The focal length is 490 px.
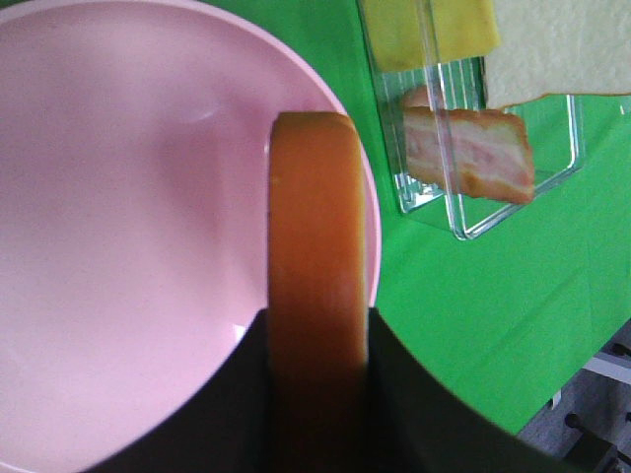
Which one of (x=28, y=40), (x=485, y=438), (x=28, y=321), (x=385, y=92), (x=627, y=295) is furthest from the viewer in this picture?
(x=627, y=295)

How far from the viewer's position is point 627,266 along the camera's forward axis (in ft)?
1.710

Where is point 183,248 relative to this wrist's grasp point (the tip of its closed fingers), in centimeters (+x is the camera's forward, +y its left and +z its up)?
(9.0, 5.6, 1.7)

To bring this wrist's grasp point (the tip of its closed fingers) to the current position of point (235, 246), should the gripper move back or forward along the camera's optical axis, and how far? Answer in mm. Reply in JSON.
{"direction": "forward", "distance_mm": 102}

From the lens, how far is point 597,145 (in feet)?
1.464

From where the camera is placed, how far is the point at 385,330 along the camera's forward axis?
103mm

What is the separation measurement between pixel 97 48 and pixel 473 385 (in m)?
0.335

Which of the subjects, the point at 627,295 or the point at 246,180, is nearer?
the point at 246,180

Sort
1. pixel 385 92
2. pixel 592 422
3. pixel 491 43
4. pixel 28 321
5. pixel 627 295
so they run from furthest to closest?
1. pixel 592 422
2. pixel 627 295
3. pixel 385 92
4. pixel 491 43
5. pixel 28 321

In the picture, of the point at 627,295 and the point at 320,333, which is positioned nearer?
the point at 320,333

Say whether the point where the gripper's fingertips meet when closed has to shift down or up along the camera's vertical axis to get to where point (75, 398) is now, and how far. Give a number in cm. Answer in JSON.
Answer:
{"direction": "down", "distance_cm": 3.9}

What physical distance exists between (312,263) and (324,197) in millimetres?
12

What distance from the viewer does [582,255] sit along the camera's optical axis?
1.487 feet

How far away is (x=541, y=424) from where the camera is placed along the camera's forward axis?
1948 millimetres

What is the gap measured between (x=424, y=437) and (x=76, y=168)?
6.31 inches

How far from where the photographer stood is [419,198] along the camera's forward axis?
0.926ft

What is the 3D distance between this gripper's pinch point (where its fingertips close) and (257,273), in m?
0.110

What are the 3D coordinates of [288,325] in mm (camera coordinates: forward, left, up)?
(86, 4, -20)

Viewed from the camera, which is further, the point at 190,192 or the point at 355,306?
the point at 190,192

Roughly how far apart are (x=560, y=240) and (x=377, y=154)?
0.766 ft

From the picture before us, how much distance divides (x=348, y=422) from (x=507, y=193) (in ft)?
0.545

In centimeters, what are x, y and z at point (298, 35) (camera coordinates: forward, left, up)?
(24.2, 0.8, 8.9)

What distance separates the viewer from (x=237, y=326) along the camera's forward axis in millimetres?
228

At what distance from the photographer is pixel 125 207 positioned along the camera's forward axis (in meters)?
0.192

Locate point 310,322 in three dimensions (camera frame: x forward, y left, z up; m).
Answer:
(0.086, 0.001, -0.019)

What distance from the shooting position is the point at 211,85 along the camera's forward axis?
0.674 feet

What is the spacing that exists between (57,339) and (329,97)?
5.88 inches
